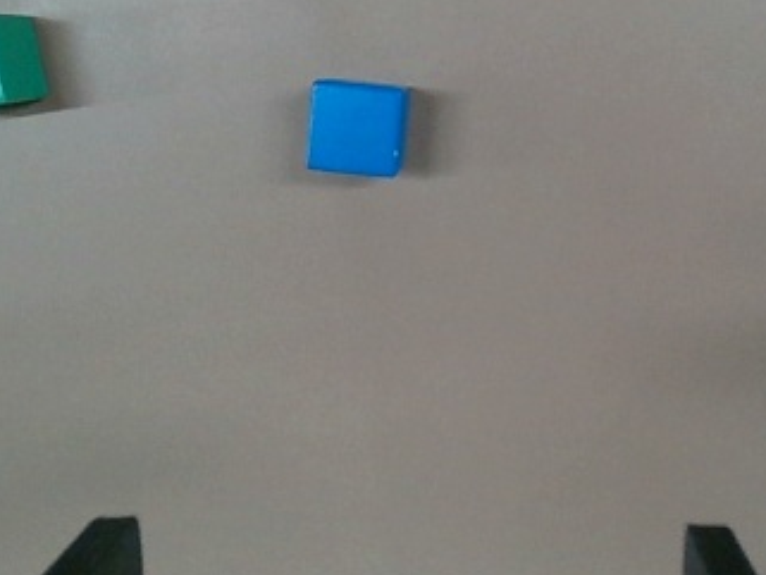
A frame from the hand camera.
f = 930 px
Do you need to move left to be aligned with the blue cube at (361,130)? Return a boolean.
True
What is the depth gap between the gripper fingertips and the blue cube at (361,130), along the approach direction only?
I'd say 0.357 meters.
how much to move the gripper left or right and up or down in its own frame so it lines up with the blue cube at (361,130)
You'd move 0.053 meters to the left and 0.064 meters up.
